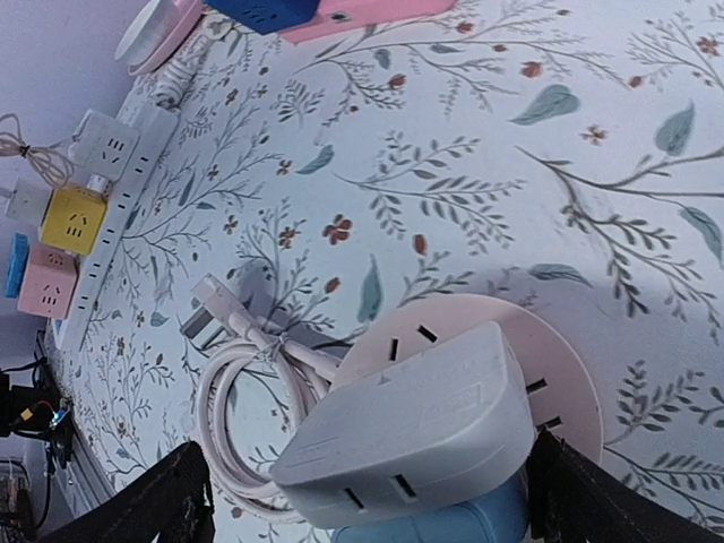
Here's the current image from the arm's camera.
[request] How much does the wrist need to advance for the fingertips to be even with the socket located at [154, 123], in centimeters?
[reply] About 30.3 centimeters.
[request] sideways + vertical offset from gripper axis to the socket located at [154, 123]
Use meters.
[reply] Move 0.212 meters to the left and 0.079 meters up.
